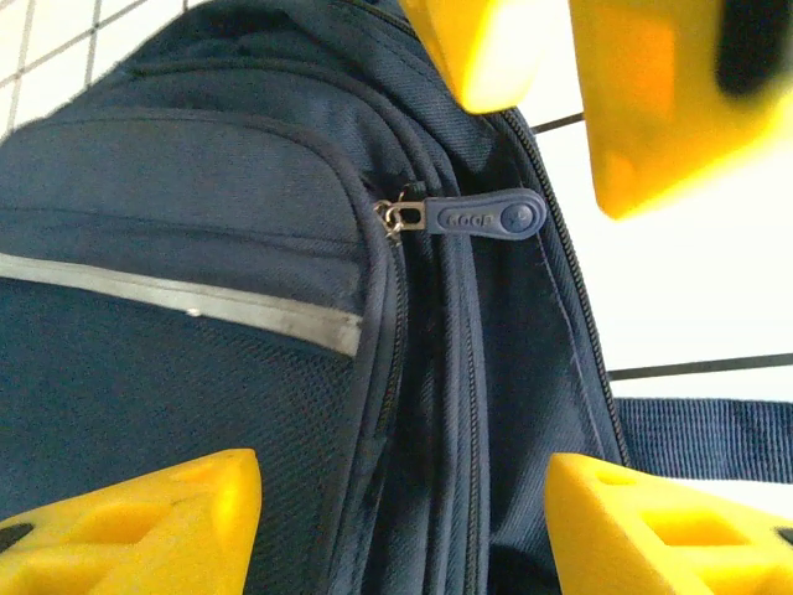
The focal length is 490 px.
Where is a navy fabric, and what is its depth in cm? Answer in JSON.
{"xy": [695, 439], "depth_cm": 14.9}
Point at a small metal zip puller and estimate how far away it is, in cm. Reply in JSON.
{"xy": [513, 213], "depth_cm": 12.6}
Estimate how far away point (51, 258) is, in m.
0.176
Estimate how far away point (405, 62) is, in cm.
14.7
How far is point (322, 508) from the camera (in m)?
0.110
